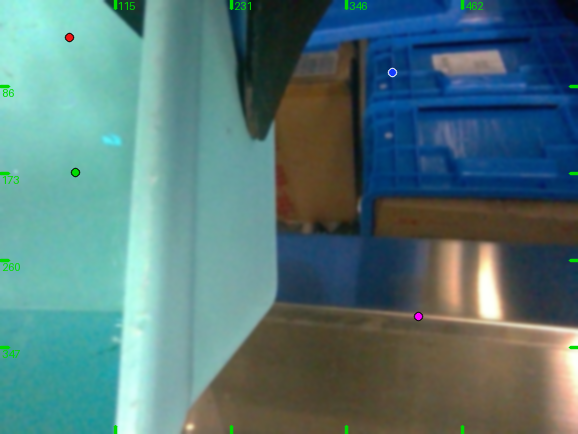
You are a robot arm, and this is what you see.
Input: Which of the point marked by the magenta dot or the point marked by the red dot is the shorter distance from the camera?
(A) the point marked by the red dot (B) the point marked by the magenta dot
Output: A
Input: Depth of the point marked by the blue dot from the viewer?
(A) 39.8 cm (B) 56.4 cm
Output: B
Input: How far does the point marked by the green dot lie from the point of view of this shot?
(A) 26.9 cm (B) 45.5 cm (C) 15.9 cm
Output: C
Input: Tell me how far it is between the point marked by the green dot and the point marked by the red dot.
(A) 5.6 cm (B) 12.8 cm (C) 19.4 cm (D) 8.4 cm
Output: A
